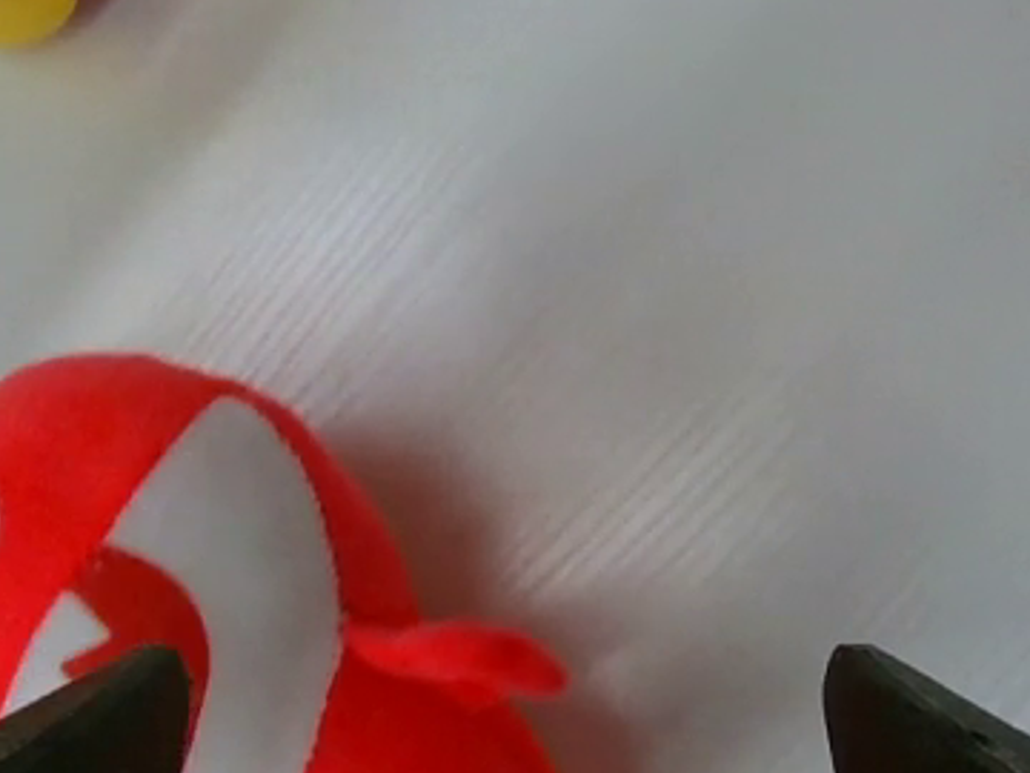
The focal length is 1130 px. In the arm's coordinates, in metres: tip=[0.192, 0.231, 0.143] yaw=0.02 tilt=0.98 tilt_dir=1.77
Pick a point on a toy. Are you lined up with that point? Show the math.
Toy: pixel (110, 508)
Spot straight below the gripper: (642, 635)
Gap right in the image ≈ -0.088 m
Gap up in the image ≈ 0.025 m
Image right, in the arm's axes = (cos(yaw), sin(yaw)) = (cos(0.02), sin(0.02)) = (1.000, 0.020)
Image up, in the arm's axes = (-sin(yaw), cos(yaw)) = (-0.020, 1.000)
Move = gap right × image right + gap up × image up = -0.088 × (1.000, 0.020) + 0.025 × (-0.020, 1.000) = (-0.088, 0.023) m
Goal = tip + move = (0.192, 0.231) + (-0.088, 0.023) = (0.104, 0.254) m
Length of the move = √((-0.088)² + 0.023²) = 0.091 m
Lined up (within 0.02 m)? 0.091 ≥ 0.02, so no
